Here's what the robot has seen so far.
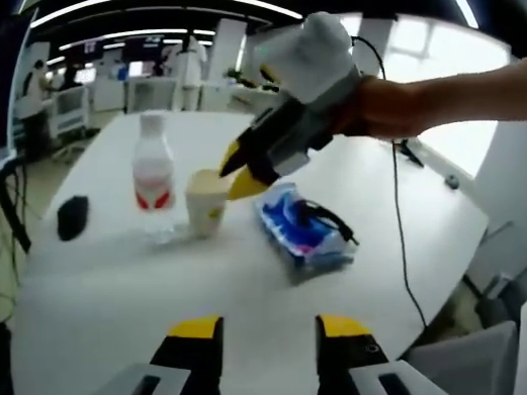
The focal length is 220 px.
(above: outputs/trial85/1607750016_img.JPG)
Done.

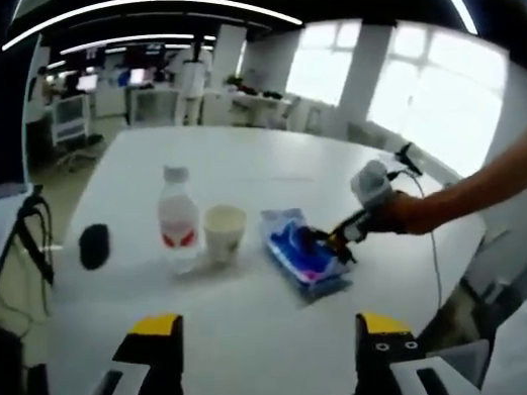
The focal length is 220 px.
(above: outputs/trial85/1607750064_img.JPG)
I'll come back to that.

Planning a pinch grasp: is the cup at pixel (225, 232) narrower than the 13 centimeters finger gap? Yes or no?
Yes.
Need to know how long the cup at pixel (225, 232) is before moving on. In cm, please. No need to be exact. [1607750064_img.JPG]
Roughly 10 centimeters.
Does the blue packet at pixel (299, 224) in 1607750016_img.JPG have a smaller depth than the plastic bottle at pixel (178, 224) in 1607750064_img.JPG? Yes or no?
No.
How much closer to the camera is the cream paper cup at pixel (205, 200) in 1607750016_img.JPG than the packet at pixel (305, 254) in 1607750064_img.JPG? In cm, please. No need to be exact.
12 centimeters.
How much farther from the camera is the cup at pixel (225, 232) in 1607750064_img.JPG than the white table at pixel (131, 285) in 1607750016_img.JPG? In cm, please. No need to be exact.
8 centimeters.
